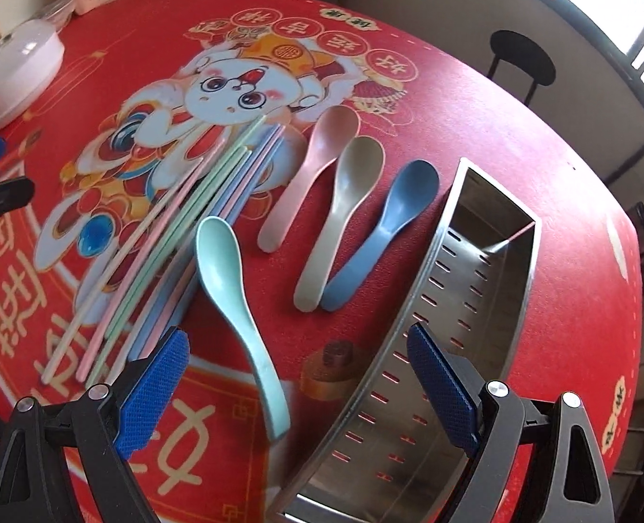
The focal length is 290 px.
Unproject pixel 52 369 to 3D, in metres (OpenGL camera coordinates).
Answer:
(-0.196, -0.084, -0.138)

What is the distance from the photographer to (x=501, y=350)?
0.632 feet

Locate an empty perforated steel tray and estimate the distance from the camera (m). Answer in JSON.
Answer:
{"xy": [445, 308], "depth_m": 0.209}

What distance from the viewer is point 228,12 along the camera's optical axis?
12.36 inches

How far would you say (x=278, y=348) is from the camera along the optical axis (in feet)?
0.595

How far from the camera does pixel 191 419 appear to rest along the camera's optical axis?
155mm

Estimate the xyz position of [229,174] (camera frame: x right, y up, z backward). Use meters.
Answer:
(-0.071, 0.068, -0.215)

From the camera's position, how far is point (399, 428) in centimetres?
17.4

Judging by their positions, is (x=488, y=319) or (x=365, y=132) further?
(x=365, y=132)

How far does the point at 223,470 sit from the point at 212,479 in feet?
0.038

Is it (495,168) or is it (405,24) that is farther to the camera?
(405,24)

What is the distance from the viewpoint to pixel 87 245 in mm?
176

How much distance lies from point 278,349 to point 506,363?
16.4cm

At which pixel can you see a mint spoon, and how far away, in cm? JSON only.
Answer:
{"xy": [233, 303], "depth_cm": 16.5}

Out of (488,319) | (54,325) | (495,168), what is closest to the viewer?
(54,325)

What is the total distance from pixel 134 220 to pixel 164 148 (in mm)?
72

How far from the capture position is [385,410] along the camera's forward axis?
17.7 centimetres

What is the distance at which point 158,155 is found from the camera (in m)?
0.212

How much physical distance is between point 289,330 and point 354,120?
0.178 m
